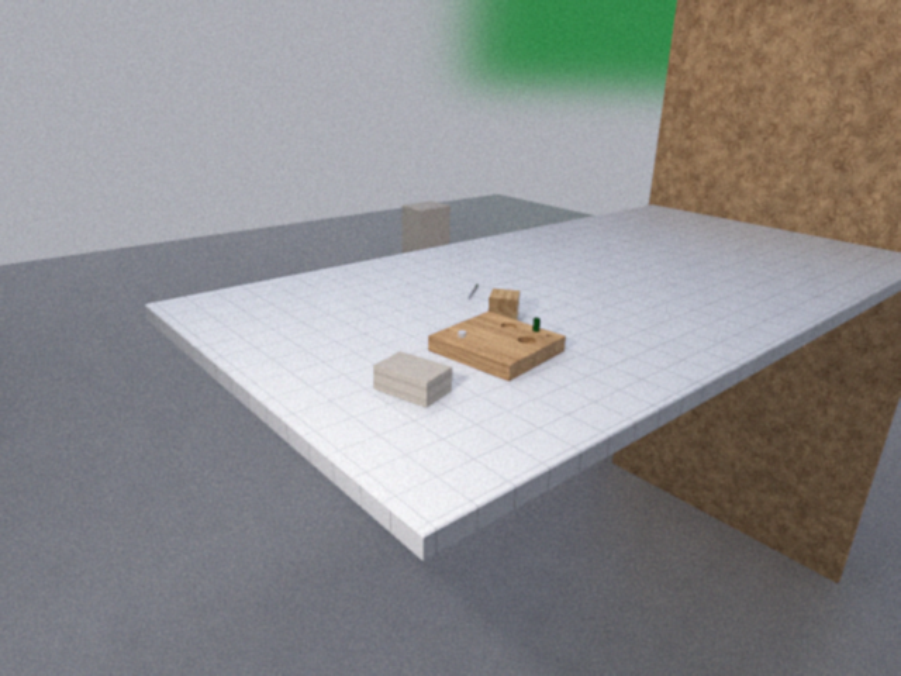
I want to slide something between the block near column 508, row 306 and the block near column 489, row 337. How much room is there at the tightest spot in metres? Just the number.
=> 0.011
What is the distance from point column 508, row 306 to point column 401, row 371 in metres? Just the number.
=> 0.290
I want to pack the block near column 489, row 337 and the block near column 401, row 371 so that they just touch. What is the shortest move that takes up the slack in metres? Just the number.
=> 0.072
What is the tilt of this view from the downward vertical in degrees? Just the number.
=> 67
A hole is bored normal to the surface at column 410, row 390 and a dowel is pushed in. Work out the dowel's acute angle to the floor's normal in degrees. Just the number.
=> 90
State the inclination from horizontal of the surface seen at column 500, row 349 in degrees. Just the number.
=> 0
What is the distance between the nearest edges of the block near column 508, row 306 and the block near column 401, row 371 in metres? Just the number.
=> 0.229
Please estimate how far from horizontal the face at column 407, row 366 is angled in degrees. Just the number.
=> 1
